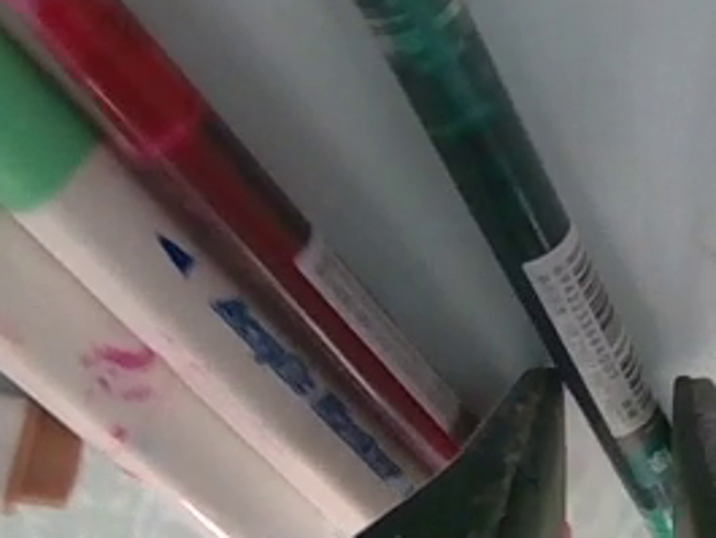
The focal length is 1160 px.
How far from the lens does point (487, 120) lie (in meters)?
0.122

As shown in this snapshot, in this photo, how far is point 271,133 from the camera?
12.7cm

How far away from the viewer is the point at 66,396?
12.8 cm

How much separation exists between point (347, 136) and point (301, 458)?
0.123ft

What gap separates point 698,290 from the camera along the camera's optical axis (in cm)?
14.2

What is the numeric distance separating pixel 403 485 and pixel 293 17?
0.188 ft

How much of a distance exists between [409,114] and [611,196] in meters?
0.026

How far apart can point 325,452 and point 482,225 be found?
3.2 cm

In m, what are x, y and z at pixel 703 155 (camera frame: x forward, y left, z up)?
(0.132, -0.041, 0.013)

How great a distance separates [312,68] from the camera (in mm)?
123

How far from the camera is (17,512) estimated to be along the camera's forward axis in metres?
0.150

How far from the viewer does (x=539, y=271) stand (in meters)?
0.131

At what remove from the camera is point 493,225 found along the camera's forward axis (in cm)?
12.9

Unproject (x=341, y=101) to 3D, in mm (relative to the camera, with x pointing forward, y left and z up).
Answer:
(125, 1, 18)

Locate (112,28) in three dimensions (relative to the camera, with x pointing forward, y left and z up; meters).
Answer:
(0.113, 0.021, 0.022)

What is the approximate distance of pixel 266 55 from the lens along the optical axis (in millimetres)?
122

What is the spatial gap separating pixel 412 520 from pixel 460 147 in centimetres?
4.3
